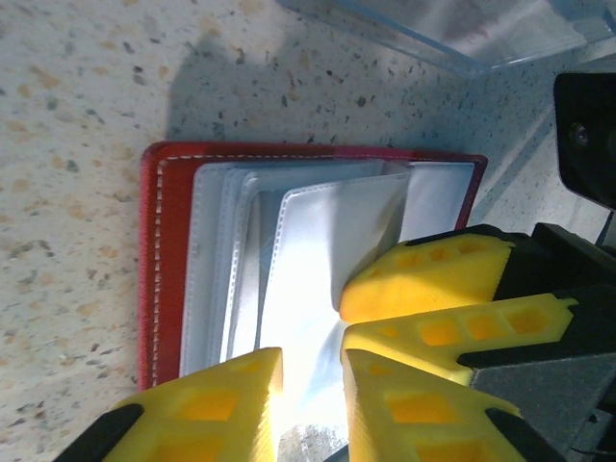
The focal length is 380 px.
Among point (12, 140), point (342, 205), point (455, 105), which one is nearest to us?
point (12, 140)

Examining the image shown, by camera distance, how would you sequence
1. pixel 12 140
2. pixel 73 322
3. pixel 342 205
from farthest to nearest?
pixel 342 205
pixel 73 322
pixel 12 140

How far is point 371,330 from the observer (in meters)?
0.11

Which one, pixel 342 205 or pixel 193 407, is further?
pixel 342 205

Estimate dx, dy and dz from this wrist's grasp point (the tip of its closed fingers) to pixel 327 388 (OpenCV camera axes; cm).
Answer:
(0.7, 3.5, 7.0)

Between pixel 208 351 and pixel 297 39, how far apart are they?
0.287ft

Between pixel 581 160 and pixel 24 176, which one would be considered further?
pixel 581 160

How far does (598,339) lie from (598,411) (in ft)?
0.08

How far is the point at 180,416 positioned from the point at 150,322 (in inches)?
1.32

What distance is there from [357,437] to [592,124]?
0.12 meters

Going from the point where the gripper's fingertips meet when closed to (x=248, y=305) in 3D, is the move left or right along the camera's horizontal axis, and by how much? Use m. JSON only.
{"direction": "left", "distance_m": 0.018}

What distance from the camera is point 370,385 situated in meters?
0.07

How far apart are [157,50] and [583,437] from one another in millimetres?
144

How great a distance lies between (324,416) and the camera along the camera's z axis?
0.19m

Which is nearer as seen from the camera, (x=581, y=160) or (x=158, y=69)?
(x=158, y=69)

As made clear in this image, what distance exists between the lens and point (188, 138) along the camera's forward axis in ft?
0.29

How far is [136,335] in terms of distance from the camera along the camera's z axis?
0.10m

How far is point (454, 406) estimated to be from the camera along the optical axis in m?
0.06

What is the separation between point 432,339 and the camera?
0.10 metres

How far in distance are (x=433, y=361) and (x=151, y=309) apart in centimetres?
7.2

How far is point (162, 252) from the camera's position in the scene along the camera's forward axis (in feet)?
0.28

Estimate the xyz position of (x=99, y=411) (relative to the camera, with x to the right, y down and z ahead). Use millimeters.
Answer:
(-57, 49, 101)

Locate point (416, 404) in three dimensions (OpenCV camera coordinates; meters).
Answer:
(0.020, 0.033, 0.070)

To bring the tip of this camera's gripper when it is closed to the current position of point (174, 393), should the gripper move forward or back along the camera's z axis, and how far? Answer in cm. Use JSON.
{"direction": "back", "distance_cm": 2.6}

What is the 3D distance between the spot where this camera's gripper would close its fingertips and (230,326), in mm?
26

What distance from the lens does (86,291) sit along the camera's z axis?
86 millimetres

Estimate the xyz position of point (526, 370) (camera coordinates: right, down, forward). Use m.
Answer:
(0.052, 0.033, 0.089)
